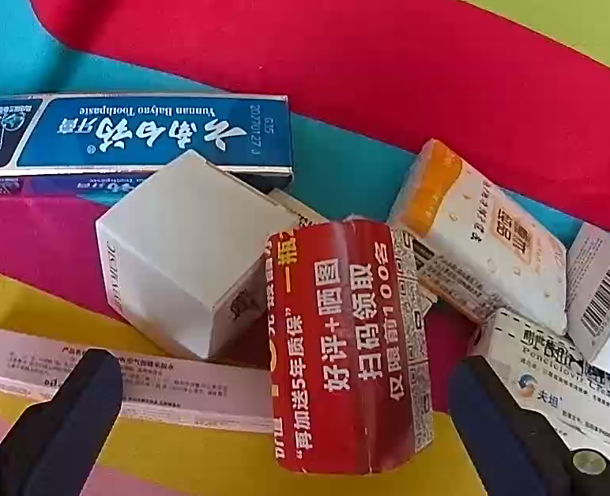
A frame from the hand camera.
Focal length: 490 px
point (240, 207) range from camera (metres) = 0.125
point (563, 139) range from camera (metres) = 0.172
point (17, 401) range from camera (metres) = 0.111
point (129, 217) range from camera (metres) = 0.114
point (589, 191) range from camera (metres) = 0.180
point (374, 128) range from camera (metres) = 0.186
depth reading for point (160, 475) (metres) = 0.111
measured distance point (374, 128) to point (160, 475) (metres) = 0.144
